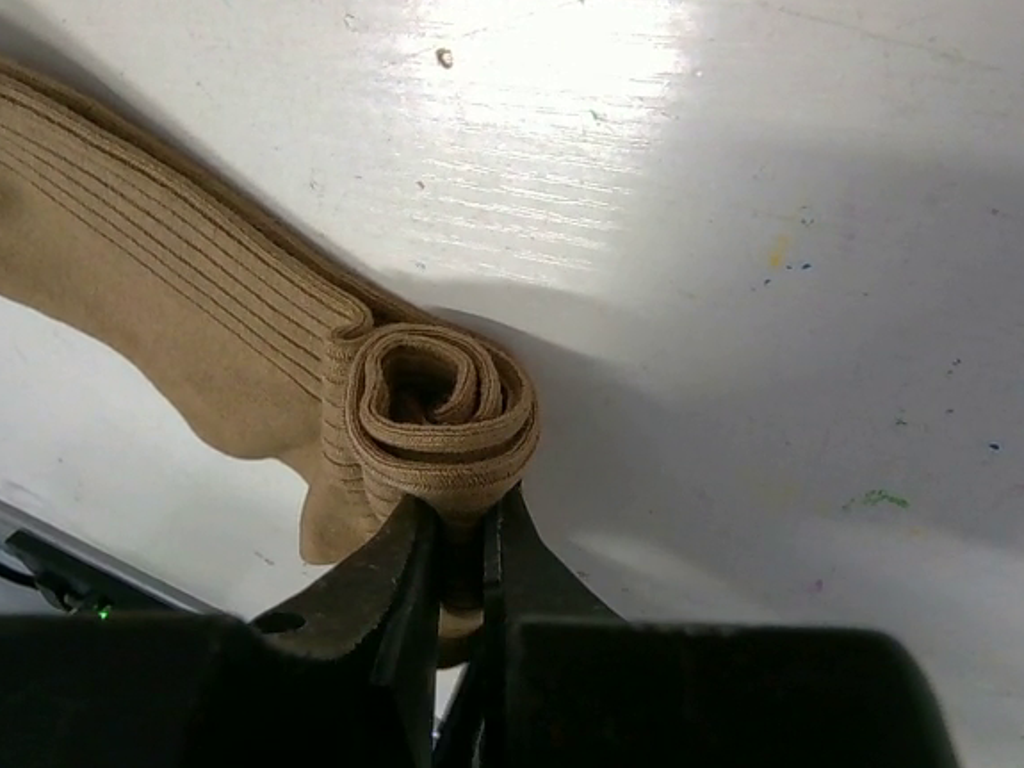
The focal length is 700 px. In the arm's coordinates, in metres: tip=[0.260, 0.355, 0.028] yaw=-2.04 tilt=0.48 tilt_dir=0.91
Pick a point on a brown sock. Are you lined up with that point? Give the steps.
Brown sock: at (45, 202)
Where the gripper would land: (504, 439)
Error right in the image: about -0.115 m
Error up in the image: about 0.038 m
Image right, in the arm's axes = (cos(yaw), sin(yaw)) = (cos(-2.04), sin(-2.04)) = (-0.452, -0.892)
Image up, in the arm's axes = (-sin(yaw), cos(yaw)) = (0.892, -0.452)
Move = error right * image right + error up * image up = -0.115 * (-0.452, -0.892) + 0.038 * (0.892, -0.452) = (0.086, 0.085) m
Goal = tip + move = (0.260, 0.355) + (0.086, 0.085) = (0.346, 0.440) m
Length of the move = sqrt(0.086^2 + 0.085^2) = 0.121 m
Lined up (within 0.02 m)? 0.121 >= 0.02, so no
